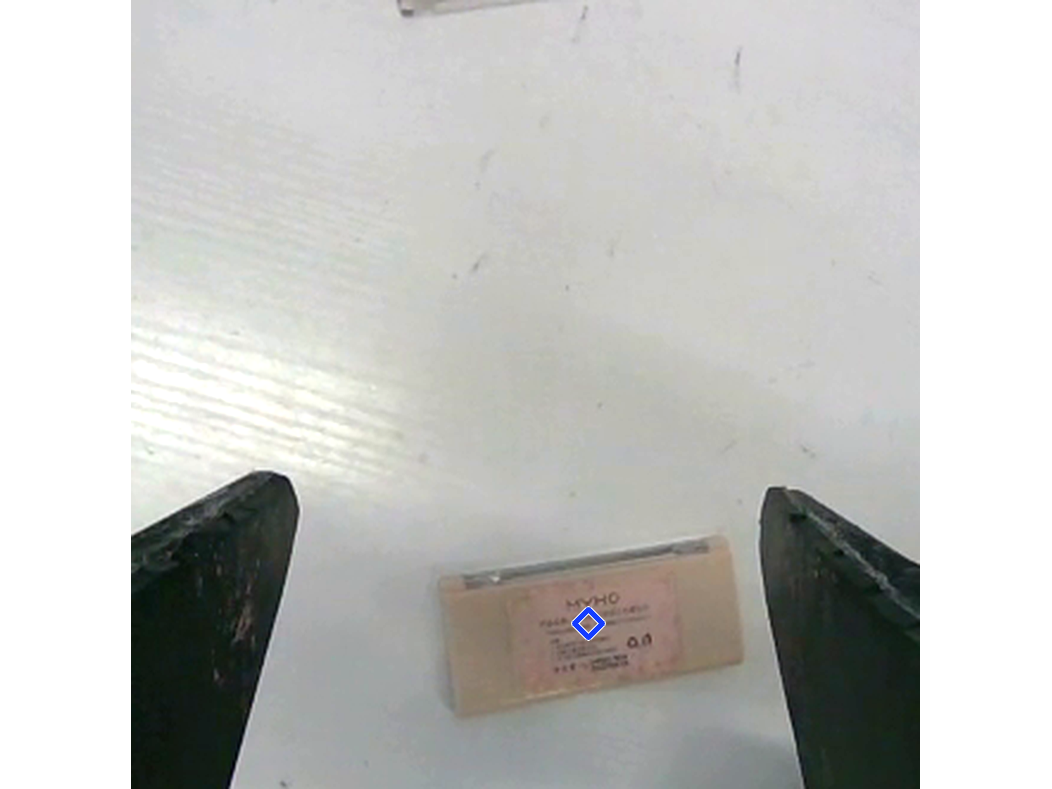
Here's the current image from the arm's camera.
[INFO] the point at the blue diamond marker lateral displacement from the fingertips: Right by 0.016 meters
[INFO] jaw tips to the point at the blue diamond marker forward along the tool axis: 0.061 meters
